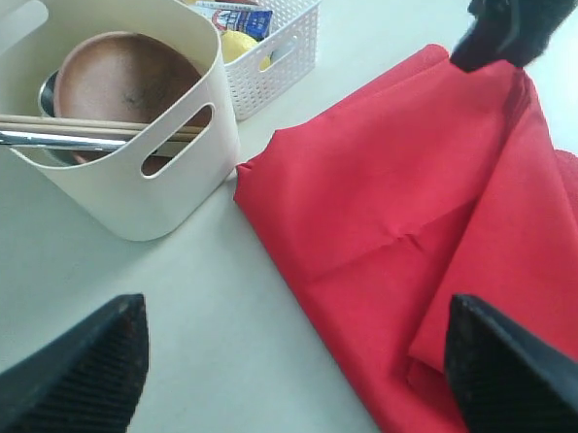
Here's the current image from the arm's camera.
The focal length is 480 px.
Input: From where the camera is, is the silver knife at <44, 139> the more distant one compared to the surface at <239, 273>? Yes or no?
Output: no
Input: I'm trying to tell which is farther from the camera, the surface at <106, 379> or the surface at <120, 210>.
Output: The surface at <120, 210> sits farther back.
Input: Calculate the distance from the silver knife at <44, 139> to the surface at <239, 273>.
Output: Best guess: 18.9 cm.
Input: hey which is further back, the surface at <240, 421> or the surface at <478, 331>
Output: The surface at <240, 421> sits farther back.
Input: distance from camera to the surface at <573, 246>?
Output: Maybe 40.9 cm.
